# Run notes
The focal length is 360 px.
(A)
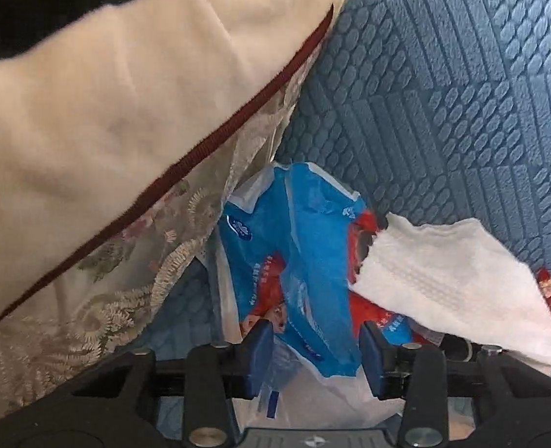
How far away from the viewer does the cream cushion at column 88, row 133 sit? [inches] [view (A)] Approx. 4.0 inches.
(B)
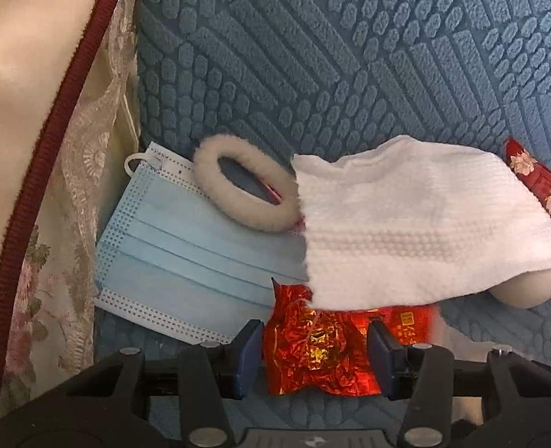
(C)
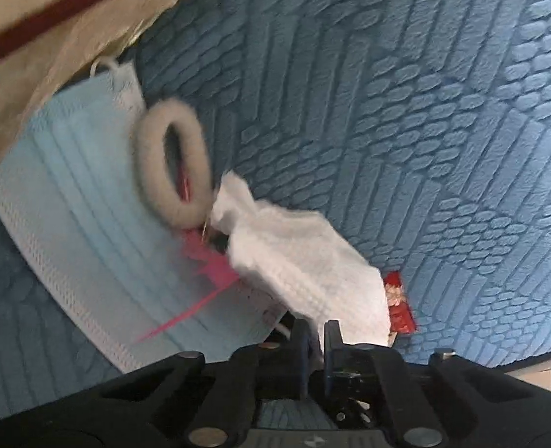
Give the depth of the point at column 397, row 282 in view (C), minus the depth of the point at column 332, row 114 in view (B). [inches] 1.7 inches.
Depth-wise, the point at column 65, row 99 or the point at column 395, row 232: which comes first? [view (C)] The point at column 65, row 99.
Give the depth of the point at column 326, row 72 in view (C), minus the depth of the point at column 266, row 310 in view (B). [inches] -0.9 inches.
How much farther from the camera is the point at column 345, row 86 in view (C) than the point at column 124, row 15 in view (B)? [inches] 1.4 inches.
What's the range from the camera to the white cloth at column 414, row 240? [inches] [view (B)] Approx. 6.2 inches.
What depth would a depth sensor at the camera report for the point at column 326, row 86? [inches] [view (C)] Approx. 6.2 inches.
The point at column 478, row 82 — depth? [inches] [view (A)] Approx. 7.4 inches.
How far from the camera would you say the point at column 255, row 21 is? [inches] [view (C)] Approx. 5.5 inches.
